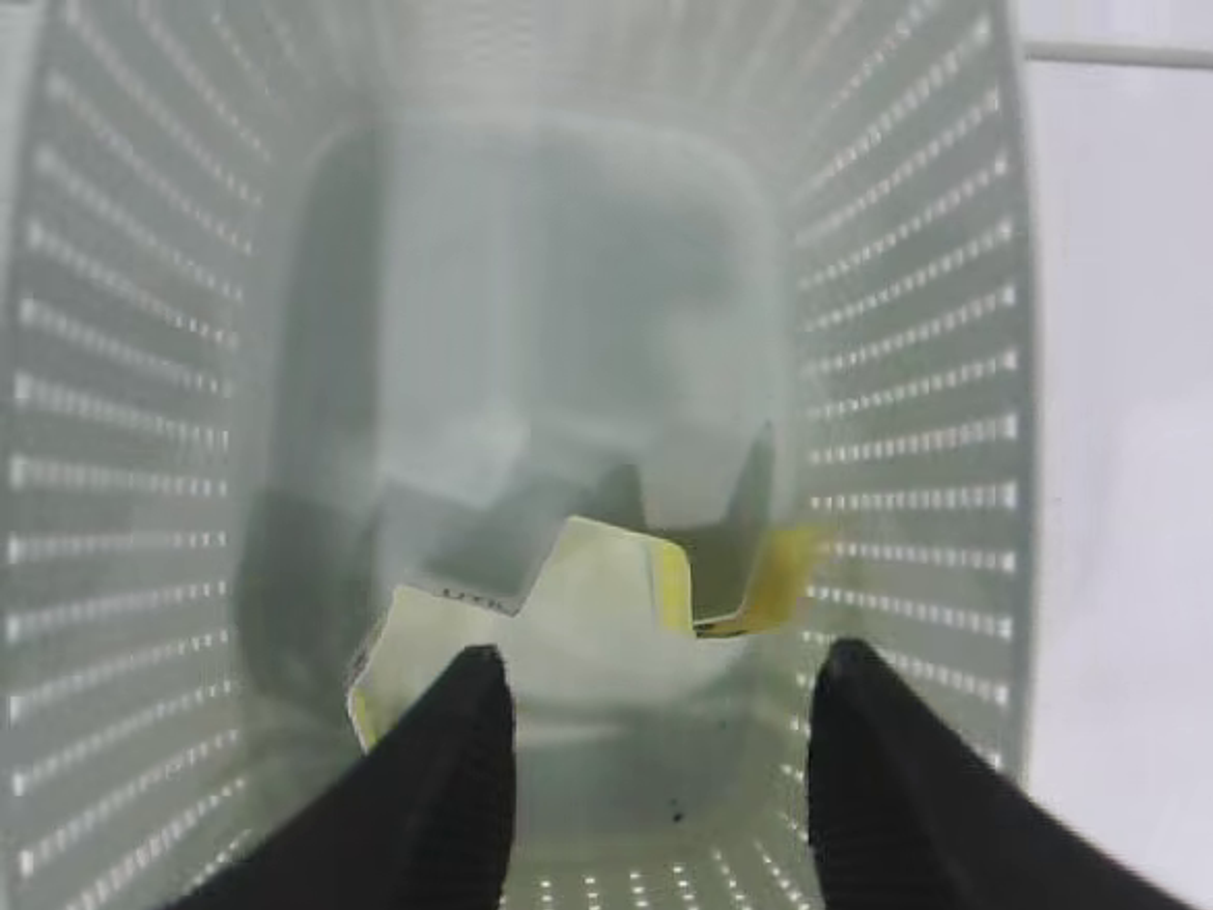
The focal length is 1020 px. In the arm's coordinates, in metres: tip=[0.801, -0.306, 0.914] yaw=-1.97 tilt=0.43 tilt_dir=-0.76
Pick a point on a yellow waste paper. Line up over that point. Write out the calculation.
Yellow waste paper: pixel (604, 591)
Where the gripper would land: (567, 549)
Offset right in the image ≈ 0.009 m
Offset up in the image ≈ -0.010 m
Image right, in the arm's axes = (cos(yaw), sin(yaw)) = (cos(-1.97), sin(-1.97)) = (-0.389, -0.921)
Image up, in the arm's axes = (-sin(yaw), cos(yaw)) = (0.921, -0.389)
Move = offset right × image right + offset up × image up = 0.009 × (-0.389, -0.921) + (-0.010) × (0.921, -0.389) = (-0.013, -0.004) m
Target = tip + move = (0.801, -0.306) + (-0.013, -0.004) = (0.788, -0.310) m
Length of the move = √((-0.013)² + (-0.004)²) = 0.014 m
Lined up already (within 0.02 m)? 0.014 < 0.02, so yes
